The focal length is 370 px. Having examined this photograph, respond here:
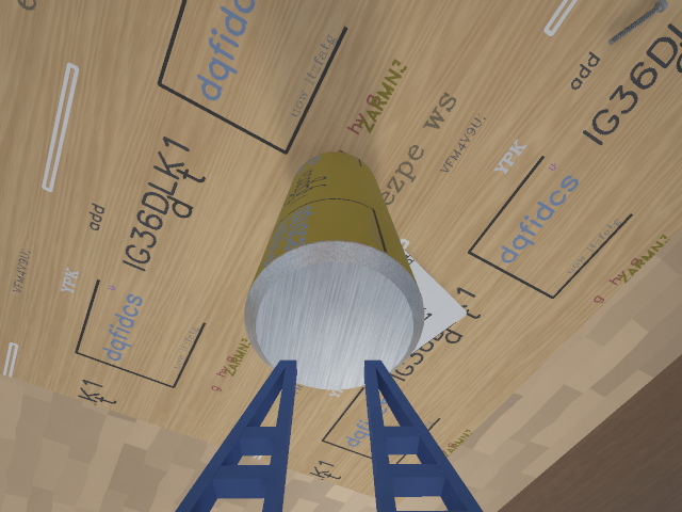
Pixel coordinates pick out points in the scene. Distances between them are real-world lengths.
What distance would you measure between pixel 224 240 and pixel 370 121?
11.7 cm

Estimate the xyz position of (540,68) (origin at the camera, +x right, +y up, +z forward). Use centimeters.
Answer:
(10.7, 10.0, 19.7)

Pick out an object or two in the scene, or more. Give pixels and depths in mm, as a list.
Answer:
- bolt [658,8]: 182 mm
- can [334,280]: 98 mm

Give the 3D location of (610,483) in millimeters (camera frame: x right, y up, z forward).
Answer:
(1110, -938, 1521)

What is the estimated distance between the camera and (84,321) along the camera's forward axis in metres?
0.264

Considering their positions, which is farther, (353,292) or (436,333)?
(436,333)

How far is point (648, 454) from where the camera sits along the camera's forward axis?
4.736 feet

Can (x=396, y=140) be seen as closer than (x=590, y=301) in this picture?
Yes

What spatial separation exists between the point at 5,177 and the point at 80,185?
4.3cm

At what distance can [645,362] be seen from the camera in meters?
0.289

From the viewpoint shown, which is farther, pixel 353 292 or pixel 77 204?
pixel 77 204

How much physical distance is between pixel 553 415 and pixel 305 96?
32.0cm

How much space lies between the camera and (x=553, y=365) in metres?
0.289

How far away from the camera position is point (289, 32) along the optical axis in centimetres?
18.8

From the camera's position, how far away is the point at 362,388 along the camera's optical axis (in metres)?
0.297

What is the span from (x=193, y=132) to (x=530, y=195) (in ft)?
0.669

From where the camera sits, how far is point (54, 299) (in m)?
0.255

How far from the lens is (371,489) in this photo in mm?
354
